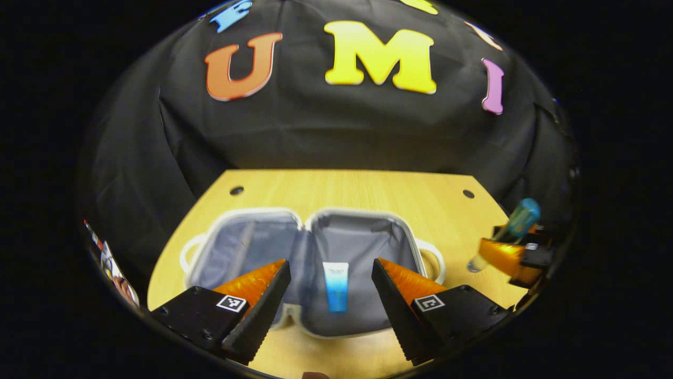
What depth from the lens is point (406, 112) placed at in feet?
1.405

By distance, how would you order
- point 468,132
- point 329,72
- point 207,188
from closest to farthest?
point 329,72 → point 468,132 → point 207,188

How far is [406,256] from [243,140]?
604 millimetres

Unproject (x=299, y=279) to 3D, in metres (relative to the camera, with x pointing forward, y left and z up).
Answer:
(0.220, 0.057, -0.157)

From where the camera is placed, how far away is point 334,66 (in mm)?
351

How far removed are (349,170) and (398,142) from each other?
0.202 m

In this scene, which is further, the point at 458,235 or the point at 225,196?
the point at 225,196

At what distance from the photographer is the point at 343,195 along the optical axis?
1.559 feet

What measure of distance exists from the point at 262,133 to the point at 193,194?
463 mm

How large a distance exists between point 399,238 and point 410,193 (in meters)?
0.226

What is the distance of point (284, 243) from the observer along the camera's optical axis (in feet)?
0.939

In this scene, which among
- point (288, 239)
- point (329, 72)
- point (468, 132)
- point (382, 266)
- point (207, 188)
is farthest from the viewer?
point (207, 188)

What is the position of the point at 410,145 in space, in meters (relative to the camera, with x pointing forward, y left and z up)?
(0.501, -0.245, 0.166)

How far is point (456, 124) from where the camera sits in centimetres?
42.8

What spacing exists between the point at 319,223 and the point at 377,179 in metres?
0.291

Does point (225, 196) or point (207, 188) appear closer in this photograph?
point (225, 196)

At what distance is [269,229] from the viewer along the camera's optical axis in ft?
1.020

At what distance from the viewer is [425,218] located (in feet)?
1.320

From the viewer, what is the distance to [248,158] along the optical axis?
0.542 meters

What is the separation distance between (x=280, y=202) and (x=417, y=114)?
50.6 cm

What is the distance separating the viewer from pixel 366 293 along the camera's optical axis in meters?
0.230

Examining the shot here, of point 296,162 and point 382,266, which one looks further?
point 296,162

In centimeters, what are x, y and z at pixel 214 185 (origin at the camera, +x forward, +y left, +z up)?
(49.6, 44.5, 1.7)
